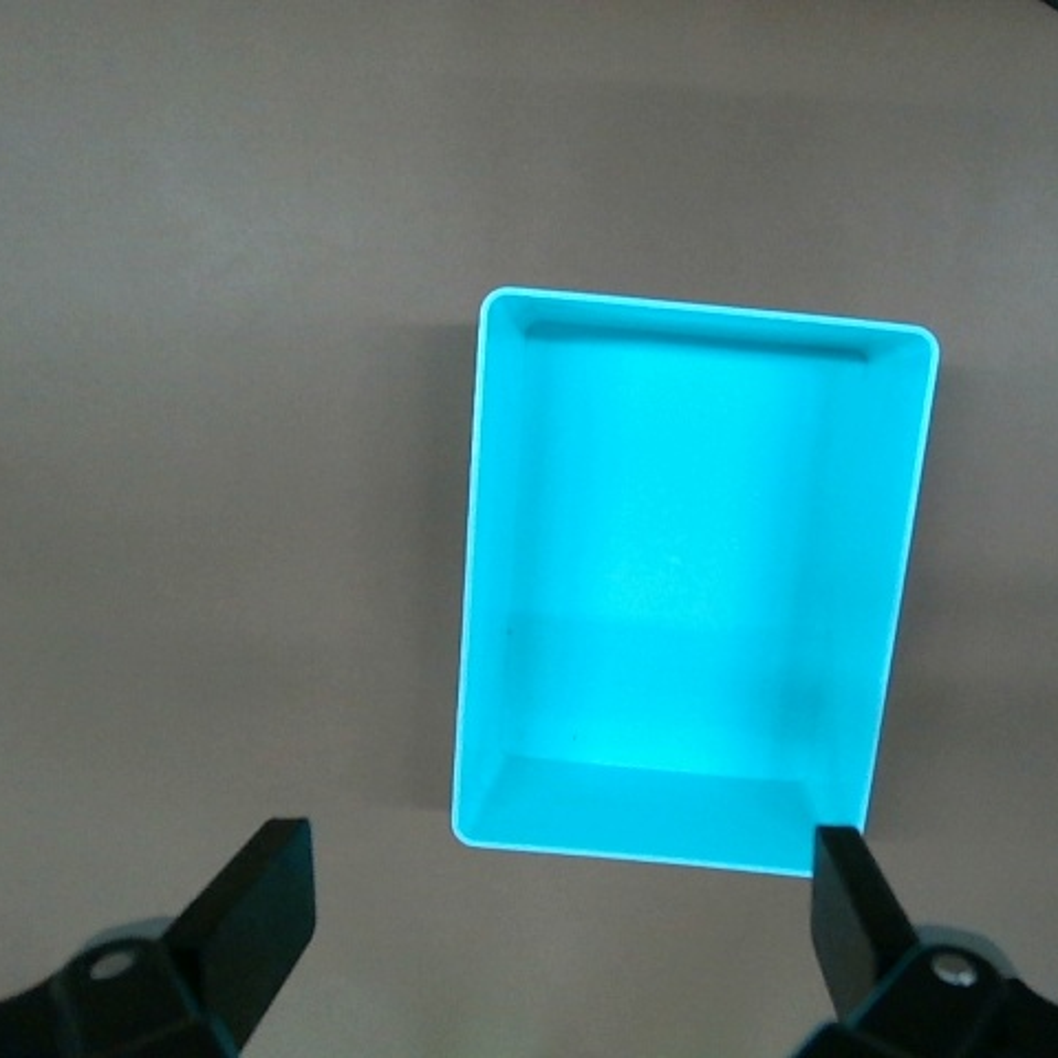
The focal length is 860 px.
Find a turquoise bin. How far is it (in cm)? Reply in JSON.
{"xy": [697, 472], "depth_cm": 55.3}
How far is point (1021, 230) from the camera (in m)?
0.523
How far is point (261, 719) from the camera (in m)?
0.594
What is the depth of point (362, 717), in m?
0.591
